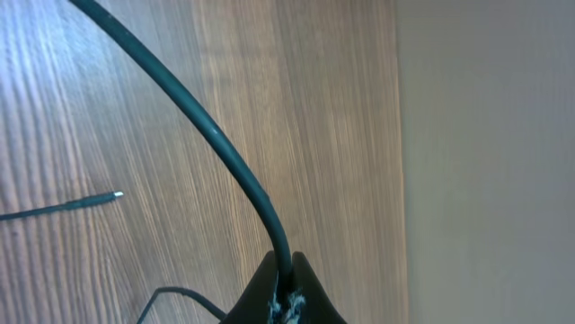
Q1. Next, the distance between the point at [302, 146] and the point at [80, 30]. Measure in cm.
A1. I get 26.2 cm.

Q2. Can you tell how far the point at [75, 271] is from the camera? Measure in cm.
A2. 24.1 cm.

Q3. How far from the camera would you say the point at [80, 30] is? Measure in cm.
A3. That's 23.3 cm.

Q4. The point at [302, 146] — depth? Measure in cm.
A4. I'd say 39.5 cm.

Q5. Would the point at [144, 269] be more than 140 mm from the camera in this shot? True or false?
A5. True.

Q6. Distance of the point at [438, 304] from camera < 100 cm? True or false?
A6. True.

